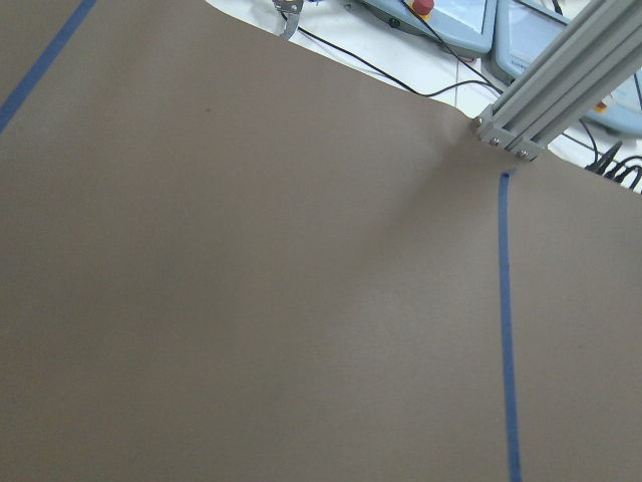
How long would a straight line from the surface at <377, 189> to the surface at <572, 63> be? [cm]
18.7
The surface at <173, 65> or the surface at <253, 409>: which one is nearer the camera?
surface at <253, 409>
Roughly how far is the surface at <253, 409> from the surface at <173, 65> in the actual scene? [cm]
27.5
What's the spatial distance between the surface at <428, 406> and the surface at <133, 193>? [cm]
25.0
Estimate the camera's range to the surface at <572, 63>. [cm]
37.9
